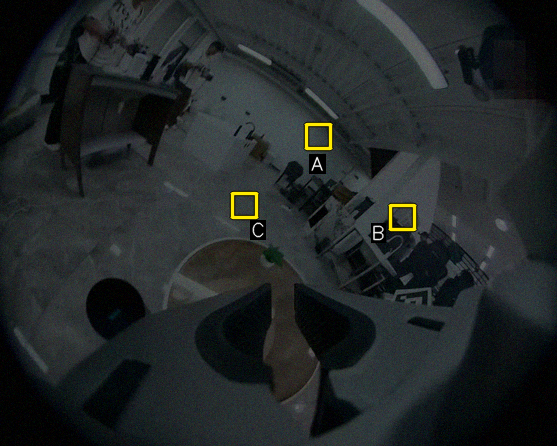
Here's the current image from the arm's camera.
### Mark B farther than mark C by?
Just about 0.85 meters.

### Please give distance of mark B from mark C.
I get 3.41 meters.

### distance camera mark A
3.95 meters from the camera.

